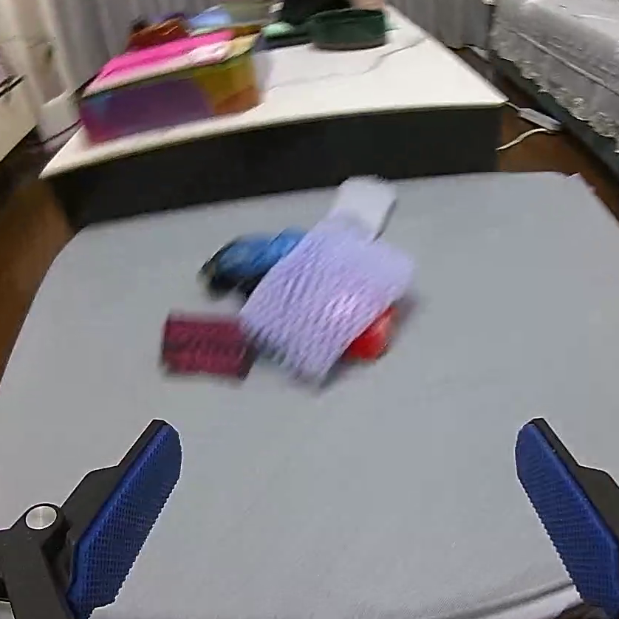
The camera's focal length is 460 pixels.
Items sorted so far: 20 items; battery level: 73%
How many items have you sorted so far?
20 items.
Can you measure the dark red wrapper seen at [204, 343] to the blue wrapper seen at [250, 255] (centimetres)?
8.3
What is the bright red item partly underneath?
The pale purple textured item.
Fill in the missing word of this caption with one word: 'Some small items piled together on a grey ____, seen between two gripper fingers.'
Surface
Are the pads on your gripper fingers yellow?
No, they're blue.
